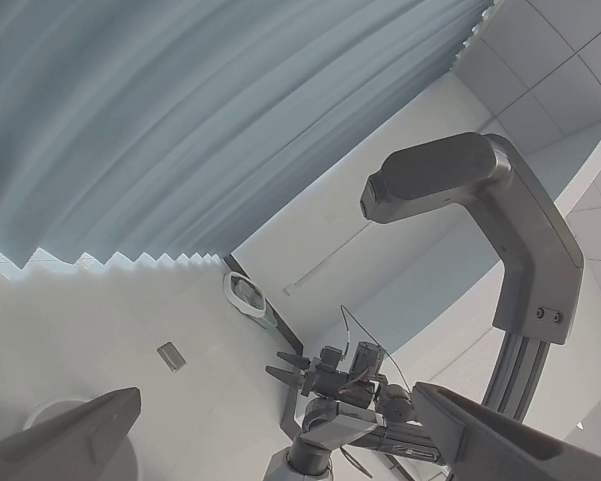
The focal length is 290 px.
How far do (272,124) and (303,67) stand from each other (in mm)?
274

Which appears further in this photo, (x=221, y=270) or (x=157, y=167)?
(x=221, y=270)

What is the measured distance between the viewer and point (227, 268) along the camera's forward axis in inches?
94.09

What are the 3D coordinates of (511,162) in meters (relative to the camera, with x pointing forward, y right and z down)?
(0.200, 0.166, -0.061)

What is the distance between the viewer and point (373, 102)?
5.492ft

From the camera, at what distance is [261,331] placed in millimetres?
2065

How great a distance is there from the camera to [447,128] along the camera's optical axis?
2348 millimetres

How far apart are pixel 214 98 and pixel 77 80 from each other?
1.356ft

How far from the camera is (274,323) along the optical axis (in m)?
2.212

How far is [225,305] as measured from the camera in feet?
6.036

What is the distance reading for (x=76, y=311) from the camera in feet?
2.532

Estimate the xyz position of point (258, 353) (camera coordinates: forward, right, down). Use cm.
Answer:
(175.4, -25.7, 71.1)

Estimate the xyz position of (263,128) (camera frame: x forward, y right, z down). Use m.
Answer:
(1.093, -0.141, -0.436)

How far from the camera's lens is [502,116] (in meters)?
2.177

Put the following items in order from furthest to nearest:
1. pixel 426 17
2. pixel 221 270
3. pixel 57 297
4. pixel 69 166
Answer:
1. pixel 221 270
2. pixel 426 17
3. pixel 57 297
4. pixel 69 166

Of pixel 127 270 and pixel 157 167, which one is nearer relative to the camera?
pixel 157 167

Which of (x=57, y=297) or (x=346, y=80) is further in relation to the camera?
(x=346, y=80)

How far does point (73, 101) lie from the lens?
405mm

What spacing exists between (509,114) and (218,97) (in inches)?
98.74

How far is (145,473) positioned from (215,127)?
1063 millimetres

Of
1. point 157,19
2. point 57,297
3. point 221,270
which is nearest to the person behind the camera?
point 157,19

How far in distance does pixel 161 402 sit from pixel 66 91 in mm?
932

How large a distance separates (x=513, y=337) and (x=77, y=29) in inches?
29.03
